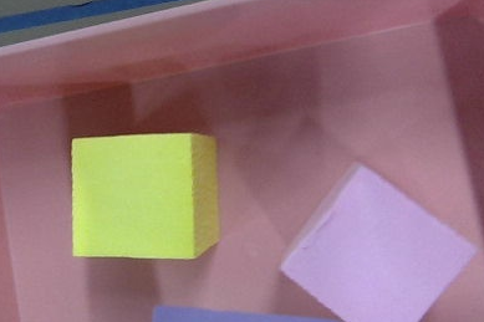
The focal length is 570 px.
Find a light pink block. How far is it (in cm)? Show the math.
Pixel: (373, 256)
Edge pixels: (333, 310), (416, 205)
Size in pixels = √((416 - 333)² + (310 - 205)²) = 134 px
True size ≈ 5.9 cm
Distance = focal length · true size / size in pixels = 570 · 5.9 / 134 = 25.1 cm
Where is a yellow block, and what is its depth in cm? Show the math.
Pixel: (143, 188)
Edge pixels: (145, 134), (145, 256)
Size in pixels = 256 - 134 = 122 px
True size ≈ 5.5 cm
Distance = focal length · true size / size in pixels = 570 · 5.5 / 122 = 25.7 cm
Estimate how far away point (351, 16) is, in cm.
26.8
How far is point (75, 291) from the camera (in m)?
0.32
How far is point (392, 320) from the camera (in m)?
0.24
